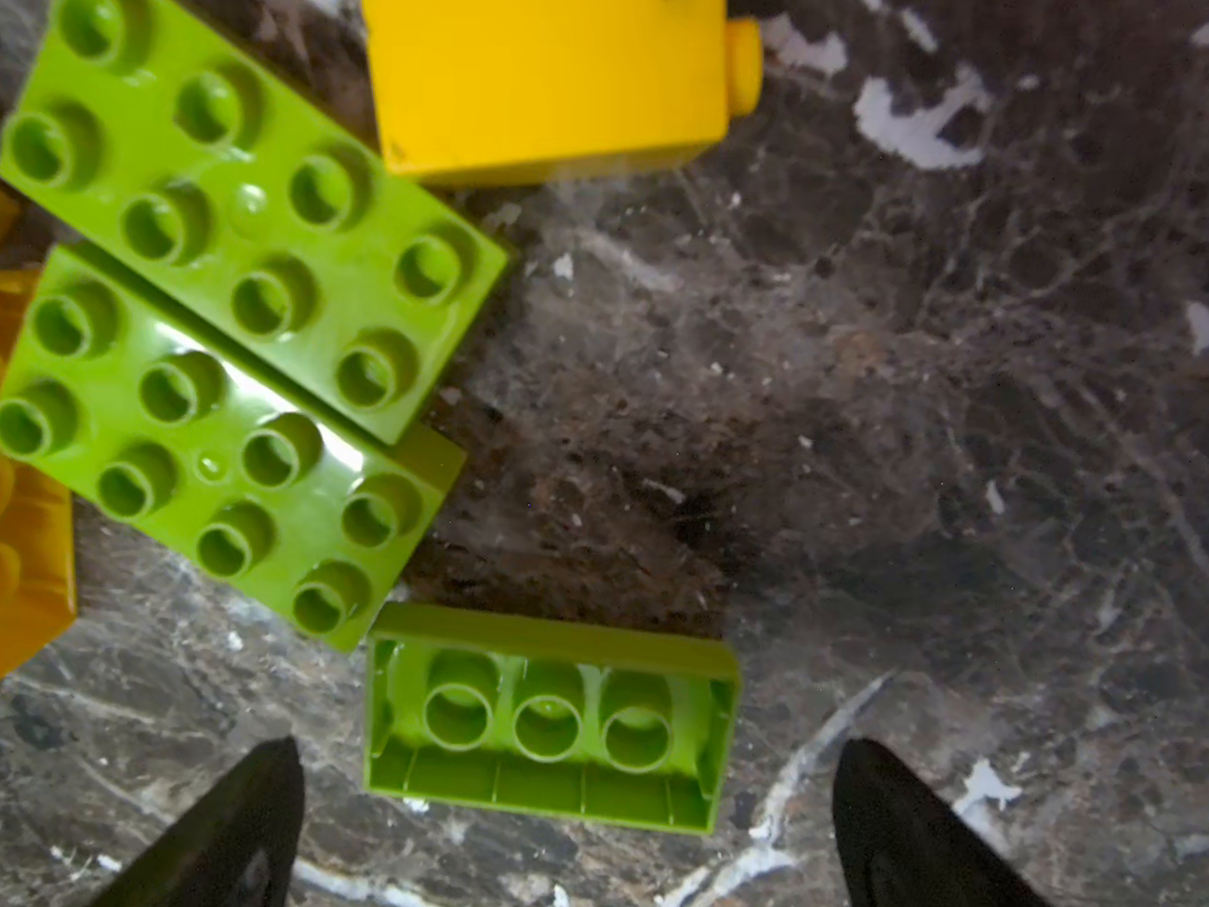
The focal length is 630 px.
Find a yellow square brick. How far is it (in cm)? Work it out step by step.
Pixel: (561, 57)
Opposite edges: (364, 11), (724, 8)
Apparent size = sqrt((724 - 364)^2 + (11 - 8)^2) = 360 px
Real size ≈ 3.8 cm
Depth = focal length * real size / apparent size = 630 * 3.8 / 360 = 6.7 cm
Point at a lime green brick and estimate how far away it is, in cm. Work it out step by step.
Pixel: (139, 409)
Opposite edges: (158, 540), (256, 361)
Apparent size = sqrt((256 - 158)^2 + (540 - 361)^2) = 204 px
Real size ≈ 3.1 cm
Depth = focal length * real size / apparent size = 630 * 3.1 / 204 = 9.6 cm
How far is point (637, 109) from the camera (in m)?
0.069
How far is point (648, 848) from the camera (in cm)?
13.2
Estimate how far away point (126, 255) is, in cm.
8.5
